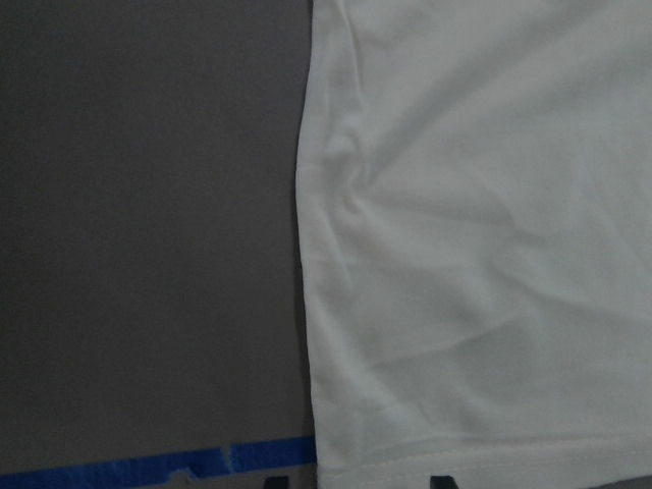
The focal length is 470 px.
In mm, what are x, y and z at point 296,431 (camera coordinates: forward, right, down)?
(171, -11, 67)

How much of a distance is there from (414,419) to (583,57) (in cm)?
15.1

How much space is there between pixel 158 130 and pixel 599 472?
21.4 centimetres

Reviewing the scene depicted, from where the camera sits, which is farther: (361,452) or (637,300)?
(637,300)

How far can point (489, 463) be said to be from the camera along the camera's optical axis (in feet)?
0.59

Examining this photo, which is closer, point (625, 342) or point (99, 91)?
point (99, 91)

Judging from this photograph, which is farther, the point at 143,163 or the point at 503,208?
the point at 503,208

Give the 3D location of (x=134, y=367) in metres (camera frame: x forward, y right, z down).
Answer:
(0.162, -0.065, 0.041)

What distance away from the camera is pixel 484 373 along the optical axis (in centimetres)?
18.1

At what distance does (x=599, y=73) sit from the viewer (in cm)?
18.1

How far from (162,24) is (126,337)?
0.10 m

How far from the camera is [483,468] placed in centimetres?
18.0

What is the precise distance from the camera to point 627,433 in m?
0.19

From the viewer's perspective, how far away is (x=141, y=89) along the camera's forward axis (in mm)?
157

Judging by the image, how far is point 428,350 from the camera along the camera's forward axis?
0.18m

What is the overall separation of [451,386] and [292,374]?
6.0 cm

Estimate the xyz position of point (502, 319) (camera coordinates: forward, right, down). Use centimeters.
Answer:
(18.1, 6.8, 2.8)

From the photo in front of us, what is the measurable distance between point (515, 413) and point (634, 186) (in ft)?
0.33

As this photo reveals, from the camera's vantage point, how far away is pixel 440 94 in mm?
173

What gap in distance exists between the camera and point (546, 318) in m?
0.18

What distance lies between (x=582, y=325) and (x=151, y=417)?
167 mm
